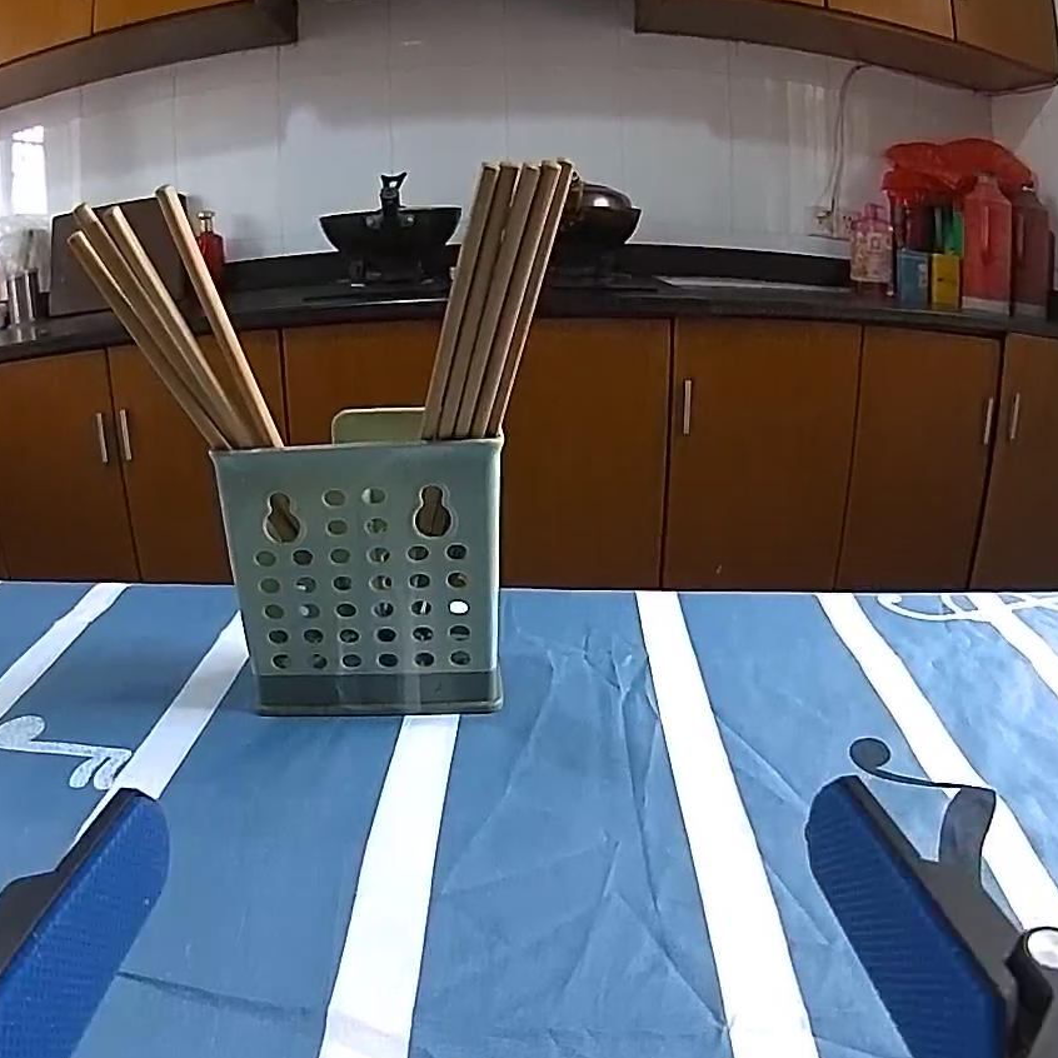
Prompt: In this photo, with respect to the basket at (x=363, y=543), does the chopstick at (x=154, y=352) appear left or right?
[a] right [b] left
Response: b

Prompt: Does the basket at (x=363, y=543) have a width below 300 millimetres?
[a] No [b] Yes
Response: b

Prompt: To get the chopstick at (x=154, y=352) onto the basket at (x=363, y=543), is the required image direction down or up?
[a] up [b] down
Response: b

